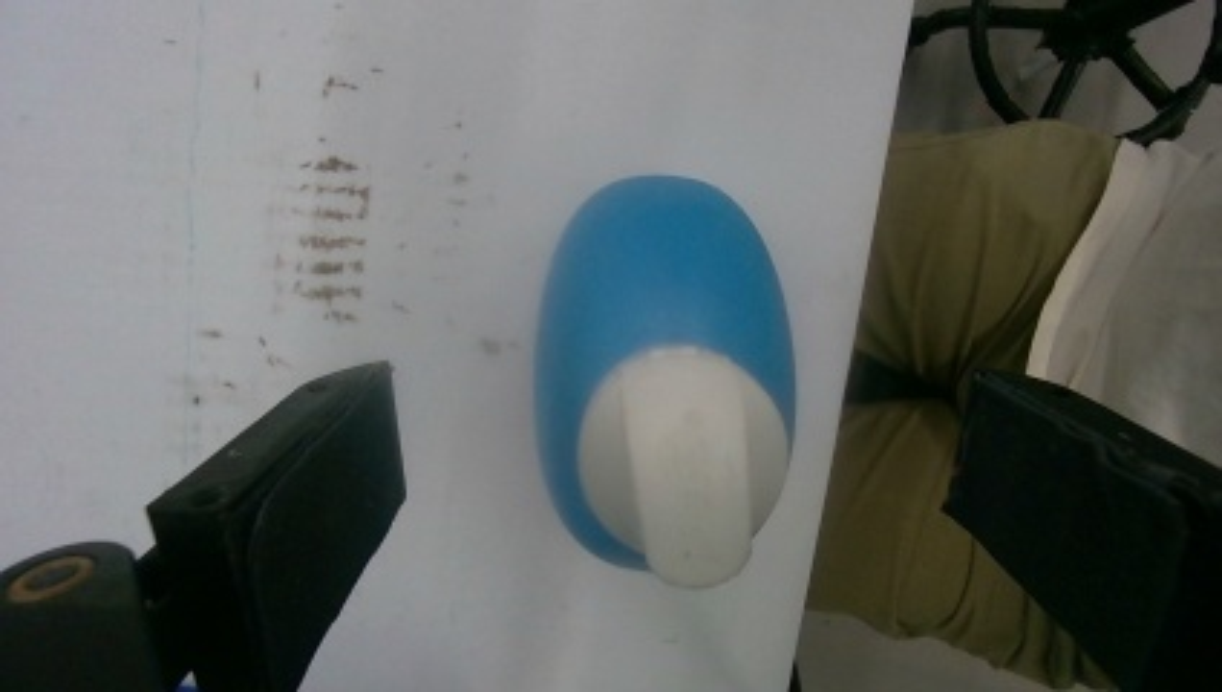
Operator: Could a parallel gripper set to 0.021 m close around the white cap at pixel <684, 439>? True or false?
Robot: False.
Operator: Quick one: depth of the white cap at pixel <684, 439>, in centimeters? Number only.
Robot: 8.9
